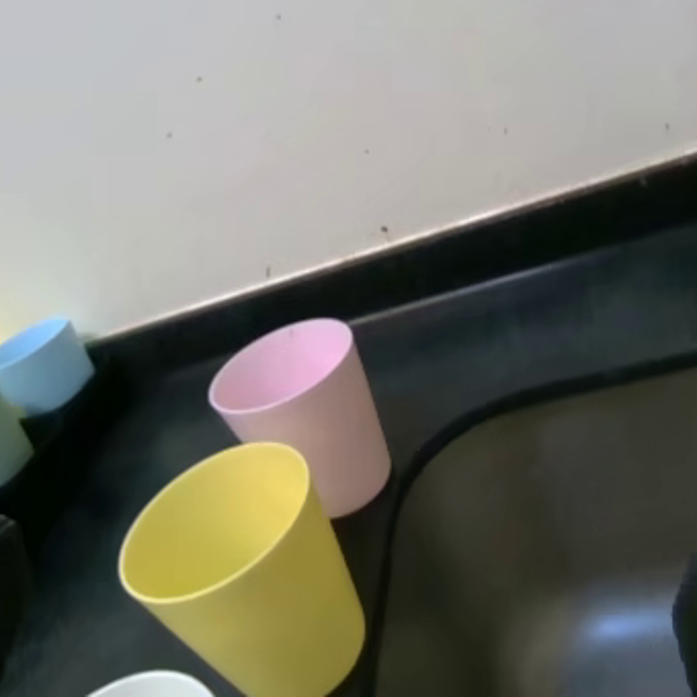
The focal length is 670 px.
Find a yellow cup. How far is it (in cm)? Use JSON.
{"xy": [294, 624], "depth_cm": 23.0}
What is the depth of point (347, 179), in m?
0.48
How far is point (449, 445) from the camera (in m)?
0.36
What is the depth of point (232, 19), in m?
0.44
